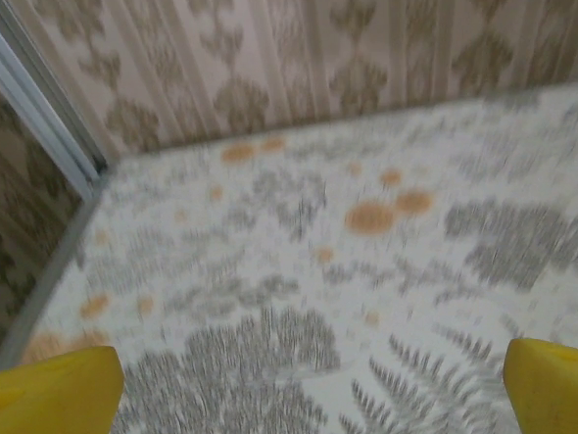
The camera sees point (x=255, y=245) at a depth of 32.6 cm.
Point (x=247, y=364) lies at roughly 25.0 cm from the camera.
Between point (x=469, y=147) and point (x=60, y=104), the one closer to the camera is point (x=469, y=147).
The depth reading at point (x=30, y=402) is 6.9 cm.
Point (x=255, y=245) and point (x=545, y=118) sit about 31.4 cm from each other.
